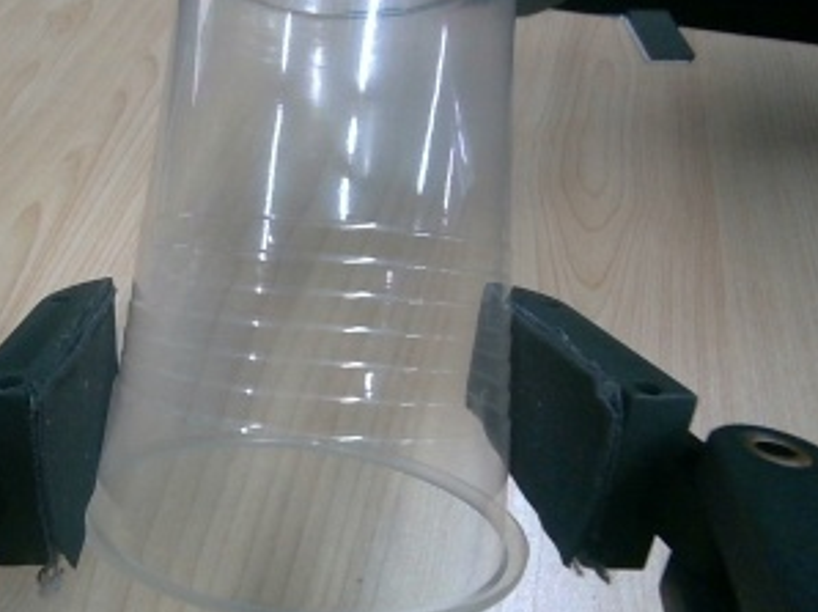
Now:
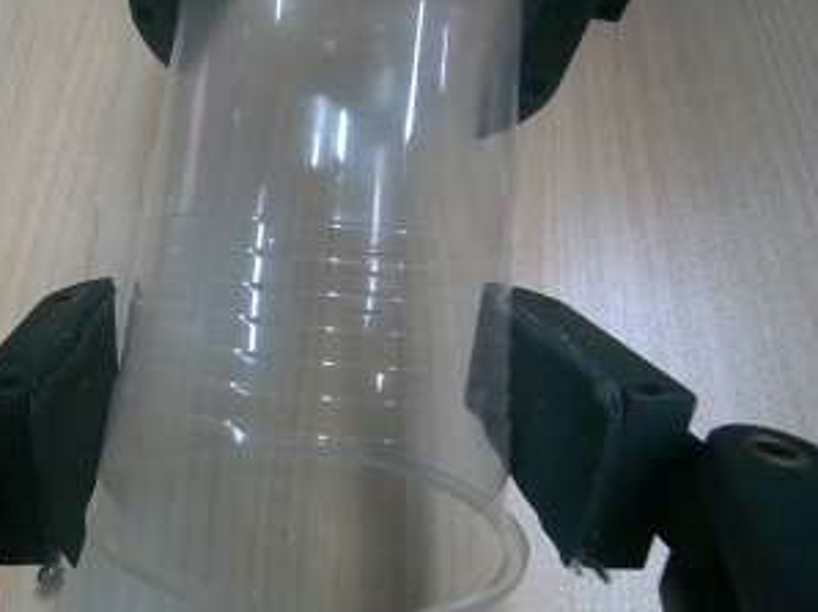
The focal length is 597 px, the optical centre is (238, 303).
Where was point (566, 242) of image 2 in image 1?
hidden
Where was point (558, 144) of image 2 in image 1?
[641, 327]
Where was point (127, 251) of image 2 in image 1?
hidden
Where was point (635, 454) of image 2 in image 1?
on the gripper
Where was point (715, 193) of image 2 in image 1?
[766, 404]
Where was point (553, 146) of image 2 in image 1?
[636, 328]
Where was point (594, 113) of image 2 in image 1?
[673, 313]
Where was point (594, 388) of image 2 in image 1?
on the gripper
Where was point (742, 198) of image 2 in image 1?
[788, 415]
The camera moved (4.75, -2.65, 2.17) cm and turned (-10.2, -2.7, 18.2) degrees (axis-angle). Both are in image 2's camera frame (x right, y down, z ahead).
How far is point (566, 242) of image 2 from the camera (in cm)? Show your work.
Match in image 1: hidden, so can't triangulate
Estimated depth ≈ 16.4 cm
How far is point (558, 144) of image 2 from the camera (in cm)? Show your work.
Match in image 1: (641, 327)
Lens distortion: small
Without the rotation = (641, 327) rotated by (10.2, 2.7, -18.2) degrees = (664, 80)
Shift in x = 664 - 558 = 106 px
Pixels from centre = 664 - 238 = 426 px
Depth = (focal length * move right - pixels from centre * move ahead) / shift = (597 * 4.75 - 426 * 2.17) / 106 = (2835.75 - 924.42) / 106 = 1911.33 / 106 = 18.0 cm
